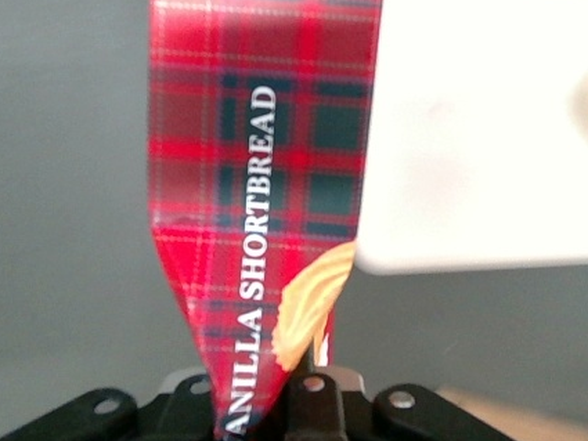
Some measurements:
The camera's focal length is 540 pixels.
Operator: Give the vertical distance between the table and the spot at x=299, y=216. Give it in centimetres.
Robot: Its height is 32.5 centimetres.
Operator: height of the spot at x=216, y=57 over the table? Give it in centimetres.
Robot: Its height is 32.2 centimetres.
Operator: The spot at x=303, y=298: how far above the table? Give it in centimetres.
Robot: It's 32.7 centimetres up.
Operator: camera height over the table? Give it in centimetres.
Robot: The camera is at 42.1 centimetres.
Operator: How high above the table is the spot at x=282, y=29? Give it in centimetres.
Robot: Its height is 32.3 centimetres.
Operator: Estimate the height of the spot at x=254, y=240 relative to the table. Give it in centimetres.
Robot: It's 32.5 centimetres up.
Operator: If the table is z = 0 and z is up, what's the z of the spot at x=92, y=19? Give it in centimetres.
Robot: Its height is 0.0 centimetres.
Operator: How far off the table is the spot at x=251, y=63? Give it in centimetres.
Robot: It's 32.3 centimetres up.
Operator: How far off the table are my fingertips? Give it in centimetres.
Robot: The drop is 27.6 centimetres.
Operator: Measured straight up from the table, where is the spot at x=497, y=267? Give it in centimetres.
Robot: It's 0.0 centimetres up.
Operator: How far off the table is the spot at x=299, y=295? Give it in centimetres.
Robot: Its height is 32.7 centimetres.
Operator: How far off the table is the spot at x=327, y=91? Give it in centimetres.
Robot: It's 32.4 centimetres up.
